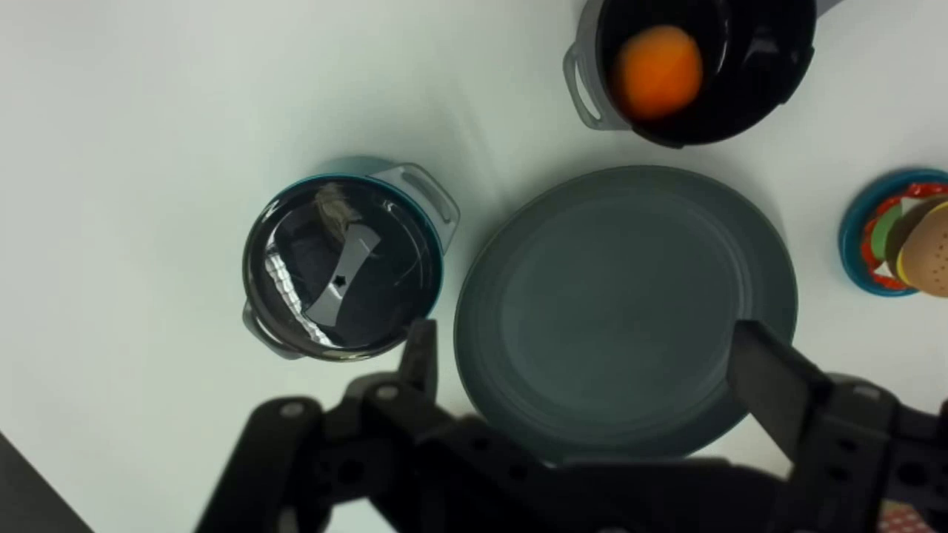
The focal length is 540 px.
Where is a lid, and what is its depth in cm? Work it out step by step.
Pixel: (385, 286)
Opposite edges: (242, 263), (442, 263)
Size in the image = 442 - 242 = 200 px
True size ~ 11.4 cm
Depth = focal length * true size / size in the image = 540 * 11.4 / 200 = 30.8 cm
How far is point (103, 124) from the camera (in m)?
0.365
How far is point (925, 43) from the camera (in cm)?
37.1
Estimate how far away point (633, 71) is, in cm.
33.1
